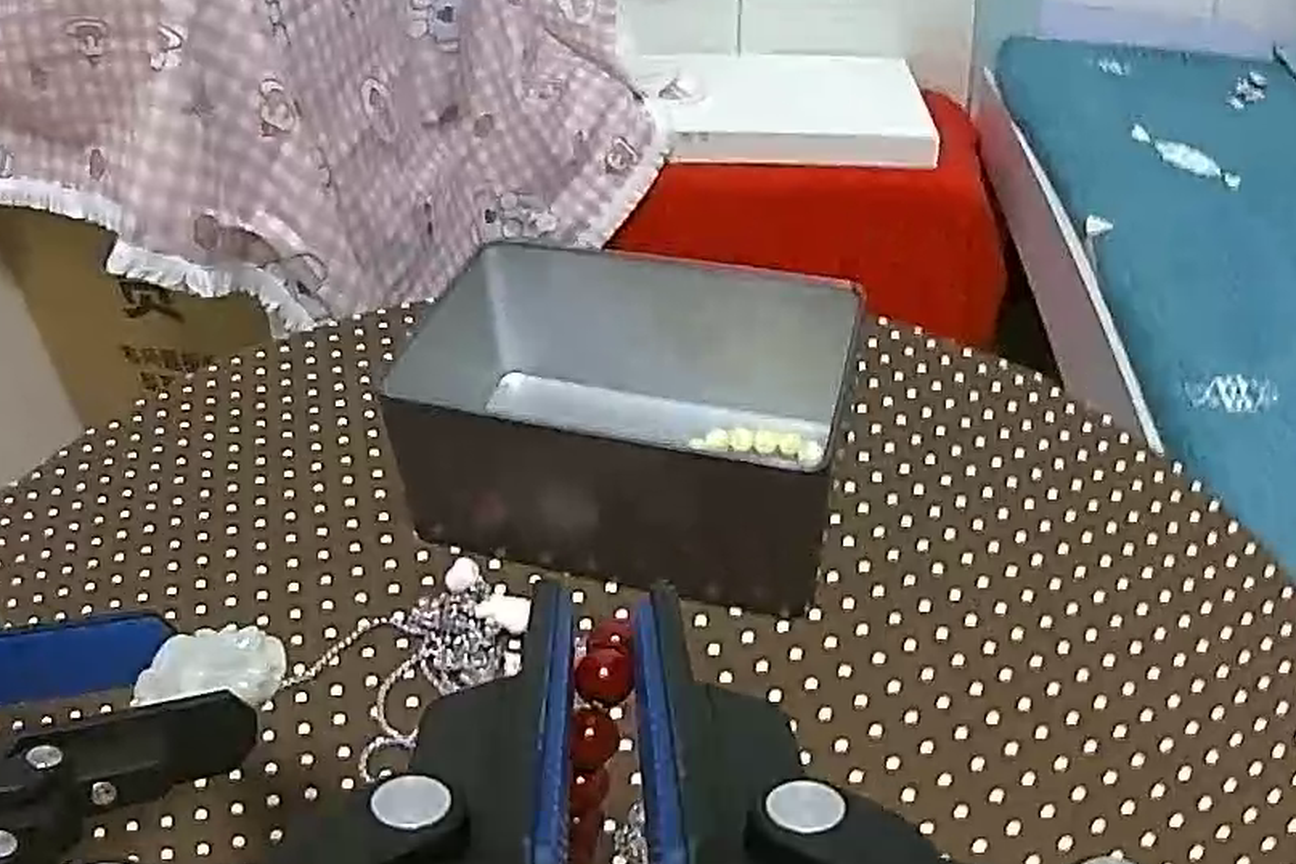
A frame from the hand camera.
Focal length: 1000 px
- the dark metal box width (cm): 15.9
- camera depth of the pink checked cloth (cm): 89.0
